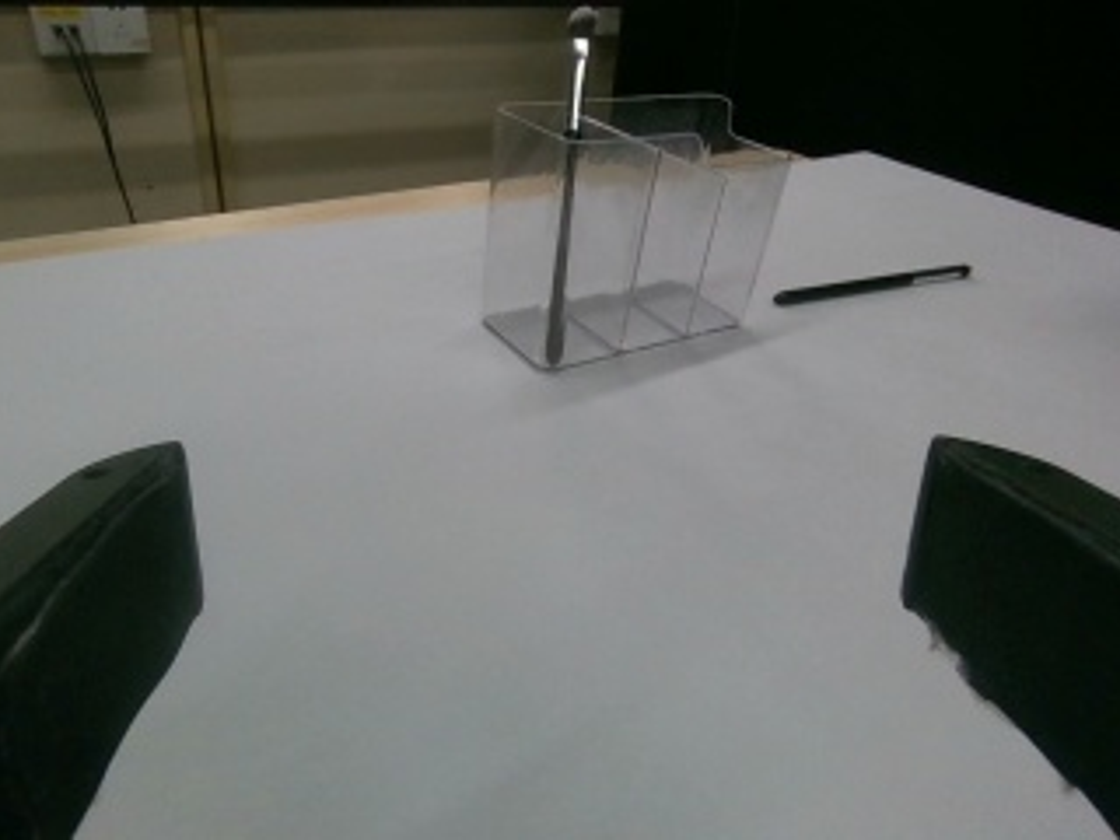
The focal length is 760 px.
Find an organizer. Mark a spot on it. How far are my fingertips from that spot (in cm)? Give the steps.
Where the fingertips would meet: pixel (542, 470), depth ≈ 11.4 cm
Organizer: pixel (670, 183), depth ≈ 30.9 cm
Forward = object depth − fingertip depth = 30.9 − 11.4 = 19.5 cm
Right of the fingertips ≈ 6.9 cm
Down from the fingertips ≈ -10.4 cm
Straight-line distance = √(forward² + right² + down²) = √(19.5² + 6.9² + (-10.4)²) = 23.2 cm
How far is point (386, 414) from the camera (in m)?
0.30
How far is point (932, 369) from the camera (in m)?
0.36
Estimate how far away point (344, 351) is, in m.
0.34
